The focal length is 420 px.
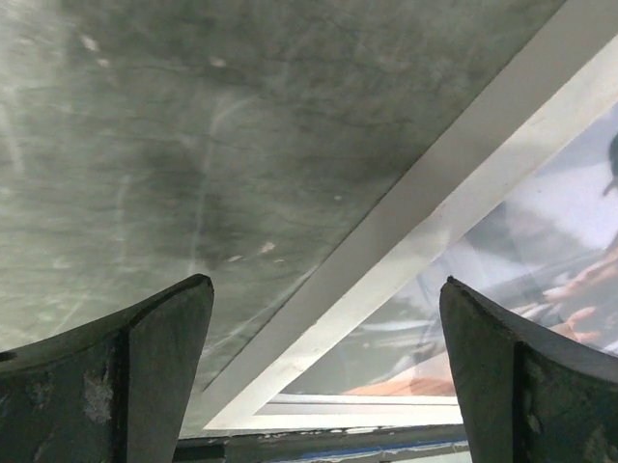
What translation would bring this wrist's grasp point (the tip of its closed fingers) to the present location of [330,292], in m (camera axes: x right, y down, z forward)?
(0.003, 0.006, 0.016)

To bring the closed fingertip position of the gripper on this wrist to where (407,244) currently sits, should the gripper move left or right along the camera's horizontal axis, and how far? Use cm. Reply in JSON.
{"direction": "right", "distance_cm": 2.8}

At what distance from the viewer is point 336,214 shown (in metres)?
0.149

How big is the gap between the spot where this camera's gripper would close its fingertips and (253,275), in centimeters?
3.3

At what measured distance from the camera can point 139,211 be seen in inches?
5.24

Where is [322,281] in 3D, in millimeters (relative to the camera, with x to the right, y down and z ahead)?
(6, 20, 169)

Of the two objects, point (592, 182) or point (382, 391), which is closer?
point (592, 182)

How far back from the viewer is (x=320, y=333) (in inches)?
7.01

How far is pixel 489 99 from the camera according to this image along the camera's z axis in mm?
117

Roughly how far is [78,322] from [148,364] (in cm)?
8.7

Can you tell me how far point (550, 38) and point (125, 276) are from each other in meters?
0.155

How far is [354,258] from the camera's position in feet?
0.510

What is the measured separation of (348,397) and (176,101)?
22.1 cm

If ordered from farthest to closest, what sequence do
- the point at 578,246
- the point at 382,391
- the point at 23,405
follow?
the point at 382,391 > the point at 578,246 > the point at 23,405

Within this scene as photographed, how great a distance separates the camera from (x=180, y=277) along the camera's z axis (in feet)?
0.529

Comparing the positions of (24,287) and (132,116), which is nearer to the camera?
(132,116)

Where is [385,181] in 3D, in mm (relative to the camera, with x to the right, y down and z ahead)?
(26, -17, 140)

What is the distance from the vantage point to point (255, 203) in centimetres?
13.8

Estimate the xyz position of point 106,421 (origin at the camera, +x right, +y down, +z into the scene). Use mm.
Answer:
(-40, 38, 86)

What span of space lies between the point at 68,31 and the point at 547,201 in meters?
0.156

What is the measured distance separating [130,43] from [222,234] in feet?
0.223

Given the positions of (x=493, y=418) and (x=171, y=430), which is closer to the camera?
(x=493, y=418)

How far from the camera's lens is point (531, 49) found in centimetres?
10.8

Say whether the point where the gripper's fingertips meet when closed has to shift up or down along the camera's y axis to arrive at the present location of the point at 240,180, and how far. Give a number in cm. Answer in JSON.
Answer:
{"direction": "up", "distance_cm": 3.4}

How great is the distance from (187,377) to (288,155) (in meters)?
0.074

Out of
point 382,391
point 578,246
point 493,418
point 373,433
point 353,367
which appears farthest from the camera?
point 373,433

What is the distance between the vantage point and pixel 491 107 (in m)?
0.116
